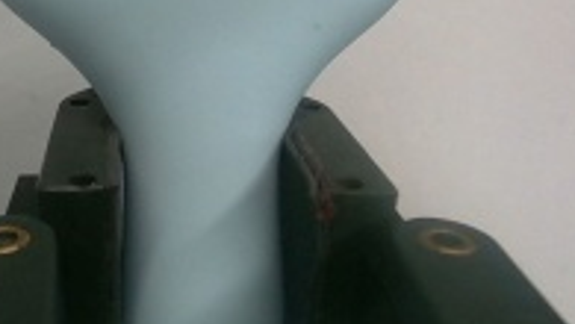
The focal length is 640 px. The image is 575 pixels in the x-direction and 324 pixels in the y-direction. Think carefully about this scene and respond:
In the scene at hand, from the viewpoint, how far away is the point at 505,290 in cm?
7.4

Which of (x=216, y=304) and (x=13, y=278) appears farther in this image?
(x=216, y=304)

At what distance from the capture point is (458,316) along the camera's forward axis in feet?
0.22

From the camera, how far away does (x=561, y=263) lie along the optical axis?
20.4 centimetres

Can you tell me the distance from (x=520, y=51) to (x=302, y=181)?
0.17 metres

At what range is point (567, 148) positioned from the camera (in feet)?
0.74

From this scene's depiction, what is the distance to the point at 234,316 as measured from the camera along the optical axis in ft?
0.29

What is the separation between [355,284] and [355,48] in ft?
0.45

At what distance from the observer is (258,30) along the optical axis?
0.08 meters

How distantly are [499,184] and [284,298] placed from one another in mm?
131

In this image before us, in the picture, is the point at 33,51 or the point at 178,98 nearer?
the point at 178,98

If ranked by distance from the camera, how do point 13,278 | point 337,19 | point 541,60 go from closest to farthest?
point 13,278 < point 337,19 < point 541,60

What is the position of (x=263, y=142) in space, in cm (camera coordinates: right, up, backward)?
(-0.4, 0.3, -9.1)

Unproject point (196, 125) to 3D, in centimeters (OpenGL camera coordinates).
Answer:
(-1.2, 0.5, -8.5)

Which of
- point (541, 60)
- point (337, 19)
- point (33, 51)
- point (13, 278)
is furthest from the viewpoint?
point (541, 60)

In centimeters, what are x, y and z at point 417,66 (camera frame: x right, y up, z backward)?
(3.9, 3.0, -21.5)

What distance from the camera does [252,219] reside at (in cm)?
9.3

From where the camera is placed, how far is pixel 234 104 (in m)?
0.09

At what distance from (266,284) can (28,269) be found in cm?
3.6

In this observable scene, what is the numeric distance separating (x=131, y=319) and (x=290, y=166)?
0.03m

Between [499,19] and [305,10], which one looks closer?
[305,10]

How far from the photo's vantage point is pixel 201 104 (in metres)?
0.08
